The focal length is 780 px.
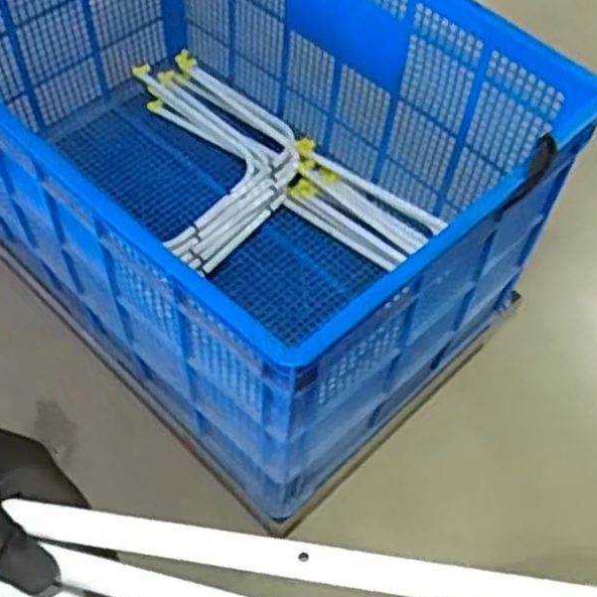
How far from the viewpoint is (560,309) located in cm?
183.3

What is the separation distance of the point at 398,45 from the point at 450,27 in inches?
4.78

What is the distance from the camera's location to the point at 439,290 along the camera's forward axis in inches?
45.33

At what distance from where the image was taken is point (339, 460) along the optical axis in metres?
1.377

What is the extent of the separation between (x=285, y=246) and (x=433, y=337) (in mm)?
496

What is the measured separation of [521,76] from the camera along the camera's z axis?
1310mm

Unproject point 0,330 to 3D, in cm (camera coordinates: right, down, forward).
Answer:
(-78.2, 8.5, 202.3)

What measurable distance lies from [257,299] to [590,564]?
80.3 cm

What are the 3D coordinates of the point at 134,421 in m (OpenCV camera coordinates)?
(-0.420, 0.315, 1.976)

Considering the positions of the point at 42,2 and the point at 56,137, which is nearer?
the point at 42,2

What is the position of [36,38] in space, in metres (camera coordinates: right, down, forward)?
(-0.552, -0.546, 1.654)

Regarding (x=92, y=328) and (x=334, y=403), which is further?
(x=92, y=328)

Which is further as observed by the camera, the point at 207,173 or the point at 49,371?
the point at 49,371

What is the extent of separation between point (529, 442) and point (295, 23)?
3.560 feet

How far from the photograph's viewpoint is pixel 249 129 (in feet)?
6.040

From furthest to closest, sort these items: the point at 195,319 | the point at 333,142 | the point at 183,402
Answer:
the point at 333,142, the point at 183,402, the point at 195,319

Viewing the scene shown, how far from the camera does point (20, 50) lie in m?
1.623

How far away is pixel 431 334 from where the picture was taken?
1289 mm

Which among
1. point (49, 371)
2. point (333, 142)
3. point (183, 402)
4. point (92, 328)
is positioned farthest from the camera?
point (49, 371)

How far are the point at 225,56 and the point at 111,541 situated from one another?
5.320 ft

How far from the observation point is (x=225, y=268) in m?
1.634

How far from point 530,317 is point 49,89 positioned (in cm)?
121.9

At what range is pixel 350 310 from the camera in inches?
36.17
